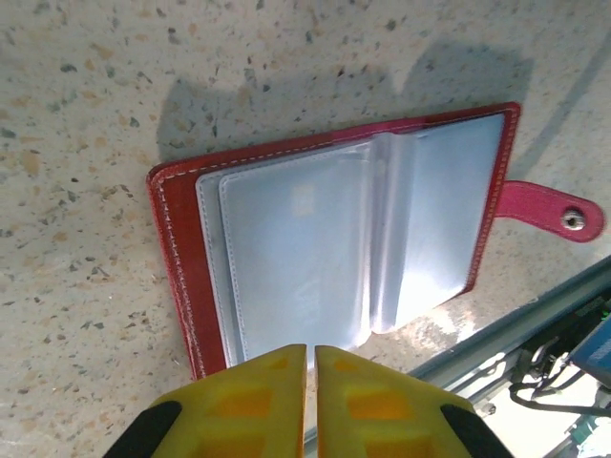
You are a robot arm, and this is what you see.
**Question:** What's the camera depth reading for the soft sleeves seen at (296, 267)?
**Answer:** about 12.9 cm

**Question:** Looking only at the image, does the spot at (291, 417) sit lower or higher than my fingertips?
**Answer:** lower

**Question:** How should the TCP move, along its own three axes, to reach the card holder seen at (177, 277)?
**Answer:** left by 4.0 cm, up by 1.0 cm, forward by 2.4 cm

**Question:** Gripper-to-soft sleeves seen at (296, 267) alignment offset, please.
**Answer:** left by 0.5 cm, up by 0.2 cm

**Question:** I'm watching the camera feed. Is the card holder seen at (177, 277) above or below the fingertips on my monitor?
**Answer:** above

